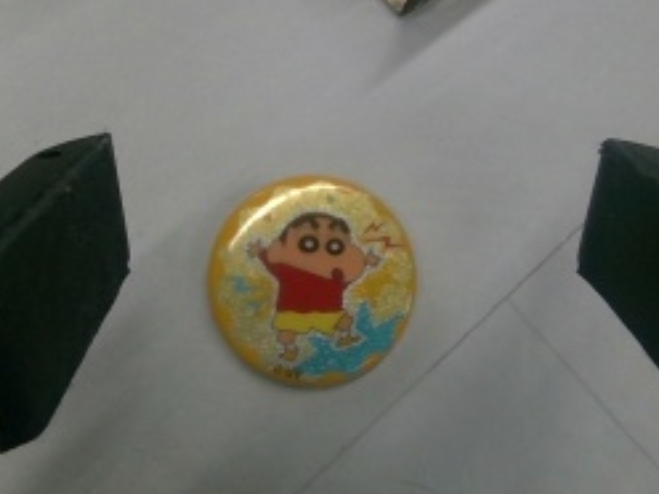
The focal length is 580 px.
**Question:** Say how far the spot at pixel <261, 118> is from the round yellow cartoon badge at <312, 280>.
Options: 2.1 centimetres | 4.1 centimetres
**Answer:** 4.1 centimetres

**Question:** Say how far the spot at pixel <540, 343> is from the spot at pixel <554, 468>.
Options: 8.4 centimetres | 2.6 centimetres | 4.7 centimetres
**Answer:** 2.6 centimetres

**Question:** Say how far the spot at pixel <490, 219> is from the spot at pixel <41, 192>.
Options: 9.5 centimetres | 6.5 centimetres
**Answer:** 9.5 centimetres

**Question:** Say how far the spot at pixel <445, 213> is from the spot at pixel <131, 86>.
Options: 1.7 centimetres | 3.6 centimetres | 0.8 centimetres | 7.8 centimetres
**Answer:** 7.8 centimetres

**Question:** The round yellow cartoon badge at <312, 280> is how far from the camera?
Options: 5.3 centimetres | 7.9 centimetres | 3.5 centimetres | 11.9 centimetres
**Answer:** 11.9 centimetres

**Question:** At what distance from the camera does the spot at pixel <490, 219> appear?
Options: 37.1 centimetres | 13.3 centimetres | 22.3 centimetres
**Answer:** 13.3 centimetres

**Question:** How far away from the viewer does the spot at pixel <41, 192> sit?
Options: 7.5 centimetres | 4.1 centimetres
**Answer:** 7.5 centimetres

